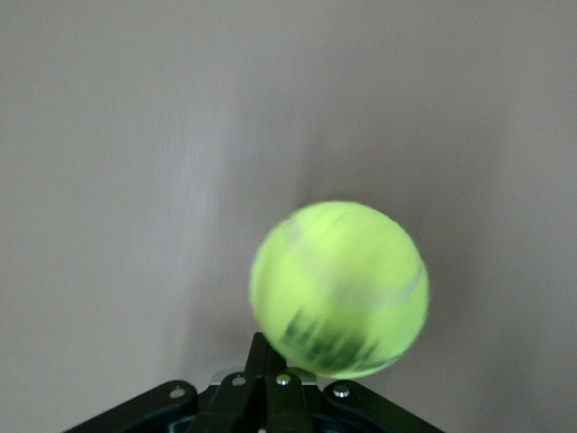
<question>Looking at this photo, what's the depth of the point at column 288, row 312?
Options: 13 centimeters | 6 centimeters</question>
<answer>13 centimeters</answer>
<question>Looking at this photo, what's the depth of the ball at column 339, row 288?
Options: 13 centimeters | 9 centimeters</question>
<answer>13 centimeters</answer>
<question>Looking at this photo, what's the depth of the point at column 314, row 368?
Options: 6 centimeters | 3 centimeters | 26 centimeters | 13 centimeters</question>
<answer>13 centimeters</answer>
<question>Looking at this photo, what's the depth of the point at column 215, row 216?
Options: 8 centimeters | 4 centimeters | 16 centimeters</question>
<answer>16 centimeters</answer>
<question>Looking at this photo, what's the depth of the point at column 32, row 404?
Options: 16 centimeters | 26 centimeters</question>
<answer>16 centimeters</answer>
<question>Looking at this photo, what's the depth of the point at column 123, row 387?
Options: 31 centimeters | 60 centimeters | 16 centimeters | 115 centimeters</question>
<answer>16 centimeters</answer>
